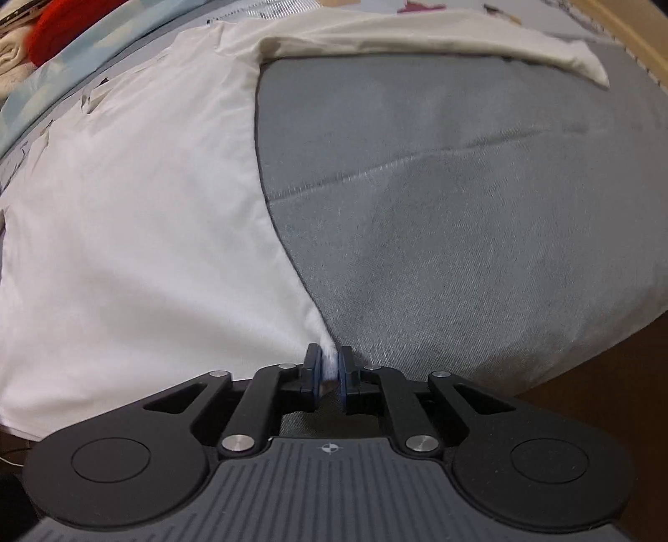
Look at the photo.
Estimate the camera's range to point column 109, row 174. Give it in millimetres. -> 261
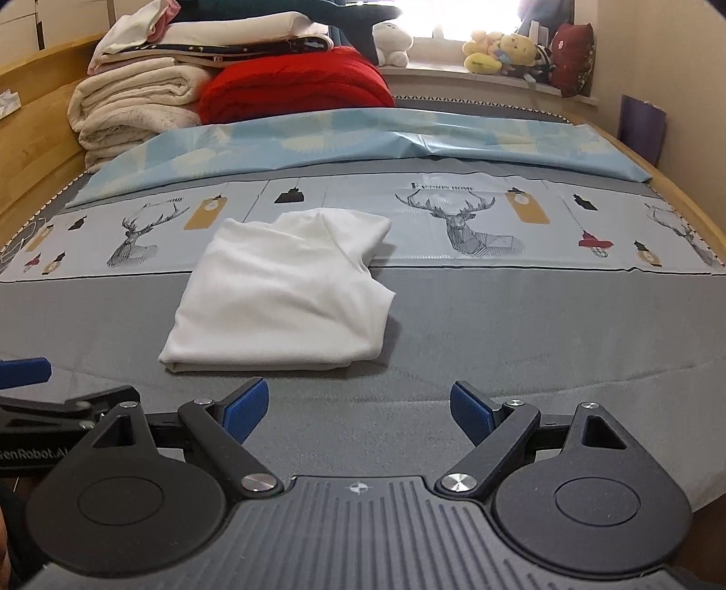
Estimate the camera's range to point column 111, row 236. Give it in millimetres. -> 568
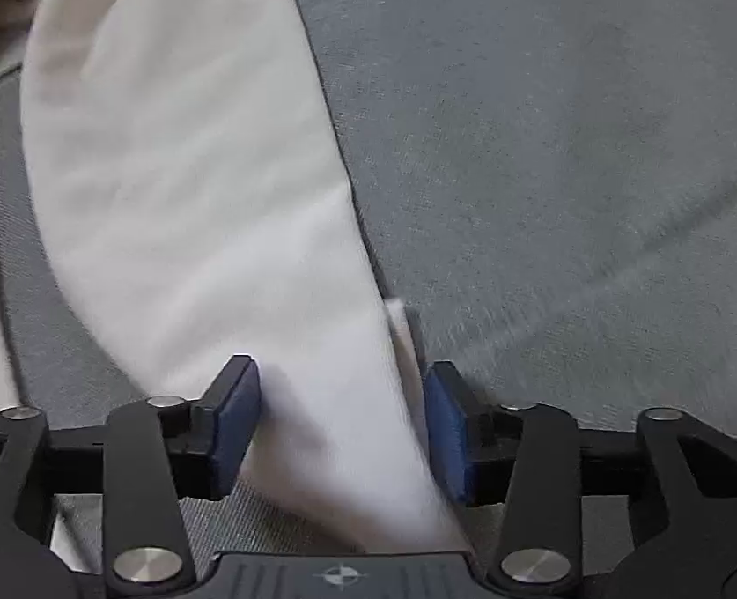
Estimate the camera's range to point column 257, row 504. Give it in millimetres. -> 163
